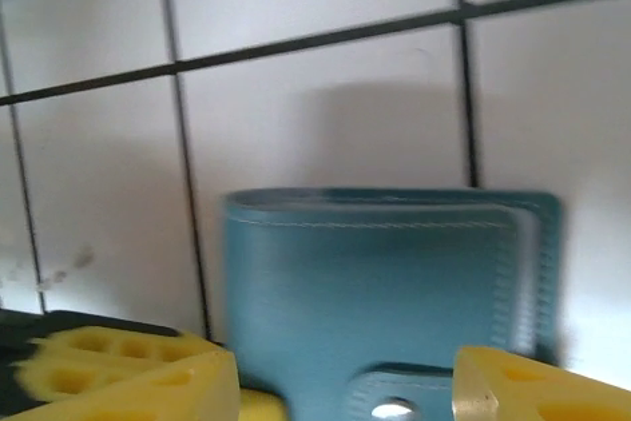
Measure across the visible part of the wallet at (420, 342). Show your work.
Actual span ~ 8.5 cm
Edge pixels: (227, 342), (555, 342)
Apparent span = 555 - 227 = 328 px
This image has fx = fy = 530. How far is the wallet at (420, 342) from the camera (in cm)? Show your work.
Distance from the camera = focal length * actual span / apparent span = 530 * 8.5 / 328 = 13.7 cm
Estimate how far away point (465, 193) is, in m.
0.136
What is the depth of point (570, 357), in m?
0.132
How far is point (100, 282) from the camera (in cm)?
21.7
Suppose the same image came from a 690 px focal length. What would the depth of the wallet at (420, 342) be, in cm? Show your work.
Distance from the camera = focal length * actual span / apparent span = 690 * 8.5 / 328 = 17.9 cm
